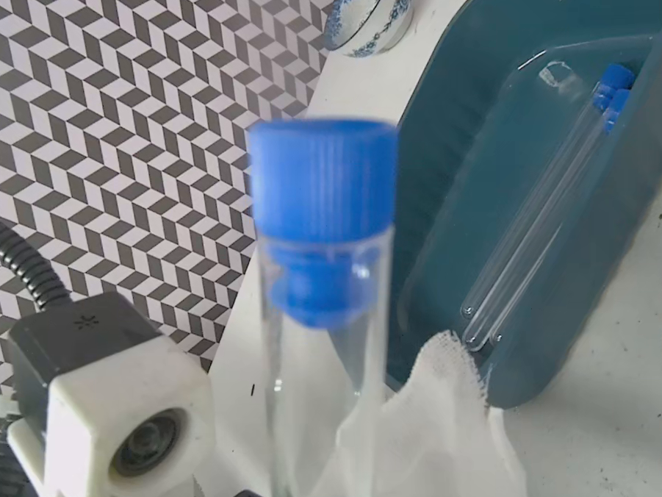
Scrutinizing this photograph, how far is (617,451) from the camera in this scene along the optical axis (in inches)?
9.24

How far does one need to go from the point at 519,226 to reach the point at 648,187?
0.260 ft

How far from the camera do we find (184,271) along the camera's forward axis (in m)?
0.635

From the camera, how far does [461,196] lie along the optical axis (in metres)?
0.368

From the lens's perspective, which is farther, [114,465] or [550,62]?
[550,62]

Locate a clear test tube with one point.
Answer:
[321,346]

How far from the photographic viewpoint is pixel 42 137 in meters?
0.530

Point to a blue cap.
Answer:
(317,170)

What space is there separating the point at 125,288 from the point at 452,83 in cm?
44.5

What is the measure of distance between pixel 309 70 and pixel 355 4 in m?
0.128

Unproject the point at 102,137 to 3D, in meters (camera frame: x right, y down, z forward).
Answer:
(-0.270, -0.120, 0.563)

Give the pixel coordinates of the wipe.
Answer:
[457,460]

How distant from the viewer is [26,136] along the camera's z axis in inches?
20.55

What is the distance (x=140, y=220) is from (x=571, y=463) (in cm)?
51.3

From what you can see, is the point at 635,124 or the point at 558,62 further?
the point at 558,62

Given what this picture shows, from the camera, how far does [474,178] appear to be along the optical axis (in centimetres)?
36.7

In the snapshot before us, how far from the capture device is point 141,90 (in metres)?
0.582

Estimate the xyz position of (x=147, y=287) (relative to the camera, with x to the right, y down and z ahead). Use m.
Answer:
(-0.237, 0.049, 0.614)

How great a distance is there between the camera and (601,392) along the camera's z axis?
25.0 centimetres

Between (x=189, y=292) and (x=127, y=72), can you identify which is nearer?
(x=127, y=72)
